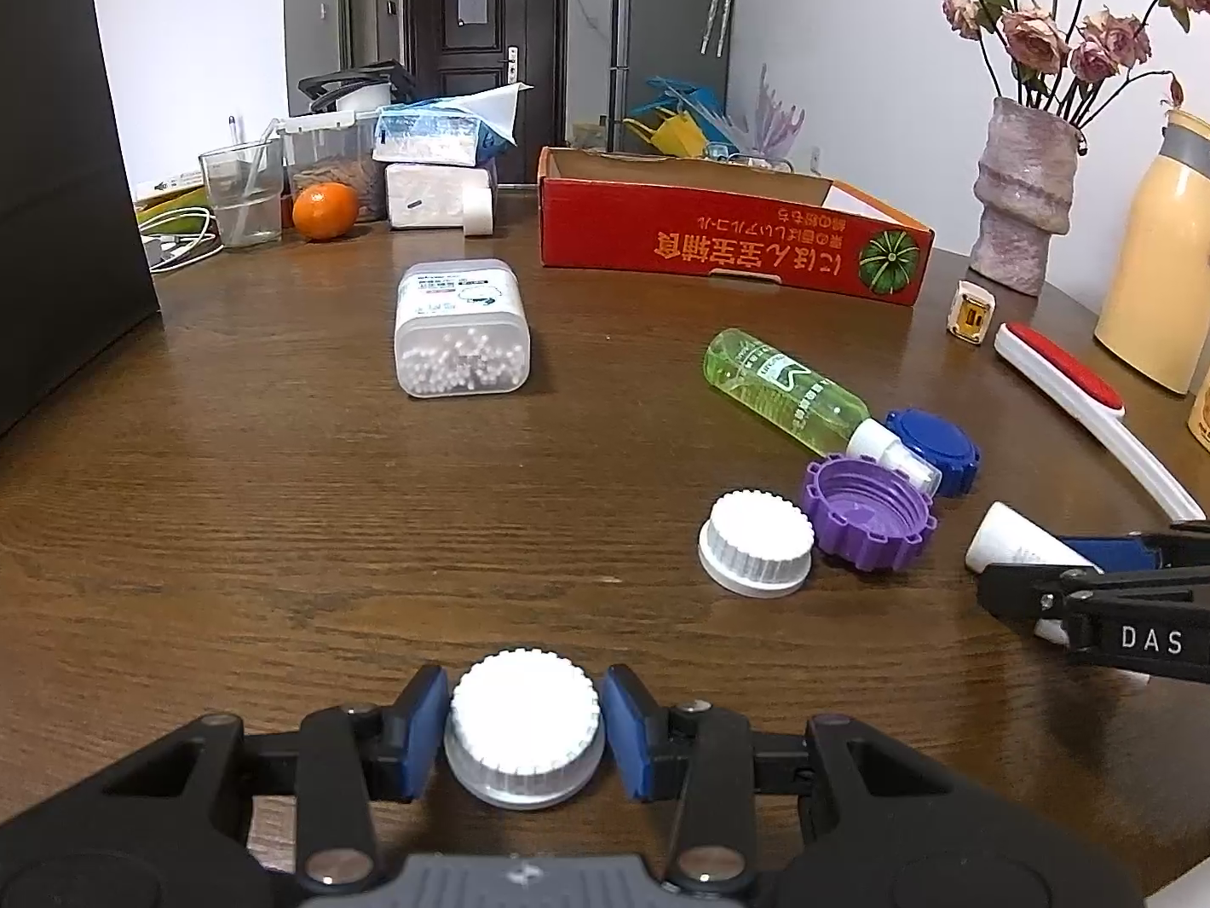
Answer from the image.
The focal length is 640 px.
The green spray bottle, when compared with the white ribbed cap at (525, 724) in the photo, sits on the right.
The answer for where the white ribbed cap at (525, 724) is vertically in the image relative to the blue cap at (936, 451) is down.
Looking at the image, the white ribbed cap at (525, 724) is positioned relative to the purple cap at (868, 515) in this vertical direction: down.
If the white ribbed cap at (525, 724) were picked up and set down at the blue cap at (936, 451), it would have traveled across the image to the right.
